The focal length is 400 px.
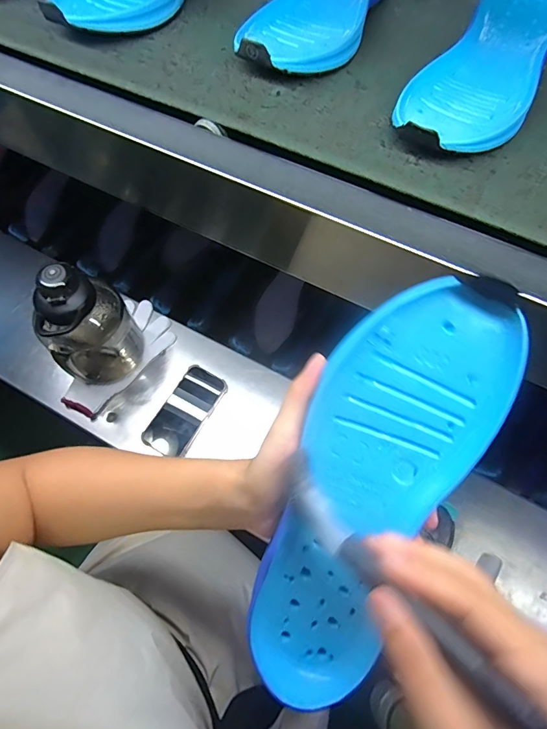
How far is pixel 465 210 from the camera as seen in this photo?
0.317 metres

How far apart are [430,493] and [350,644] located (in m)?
0.109

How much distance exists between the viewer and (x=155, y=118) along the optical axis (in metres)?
0.350

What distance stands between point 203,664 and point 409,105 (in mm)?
513

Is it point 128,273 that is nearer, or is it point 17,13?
point 17,13

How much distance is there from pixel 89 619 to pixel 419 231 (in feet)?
1.085

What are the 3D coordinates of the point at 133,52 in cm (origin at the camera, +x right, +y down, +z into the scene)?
(-14.4, -32.1, 38.8)

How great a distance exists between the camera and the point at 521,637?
0.179 meters

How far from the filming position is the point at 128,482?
295mm

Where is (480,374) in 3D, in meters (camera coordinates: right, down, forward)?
(0.115, 0.005, 0.229)

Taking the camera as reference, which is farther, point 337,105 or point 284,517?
point 337,105

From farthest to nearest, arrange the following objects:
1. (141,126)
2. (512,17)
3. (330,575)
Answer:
1. (512,17)
2. (141,126)
3. (330,575)

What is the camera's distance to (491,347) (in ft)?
0.725

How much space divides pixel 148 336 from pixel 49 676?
21.89 inches

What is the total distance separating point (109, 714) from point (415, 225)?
1.128 ft

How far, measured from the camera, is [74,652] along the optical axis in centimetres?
21.3

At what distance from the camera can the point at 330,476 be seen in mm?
255

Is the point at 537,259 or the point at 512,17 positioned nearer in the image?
the point at 537,259

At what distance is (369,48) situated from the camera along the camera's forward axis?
1.297ft

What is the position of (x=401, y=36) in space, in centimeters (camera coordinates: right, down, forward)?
(13.7, -35.3, 41.1)

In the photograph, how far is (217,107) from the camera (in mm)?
358

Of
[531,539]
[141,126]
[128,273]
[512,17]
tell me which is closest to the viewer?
[141,126]

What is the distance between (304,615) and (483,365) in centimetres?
19.0
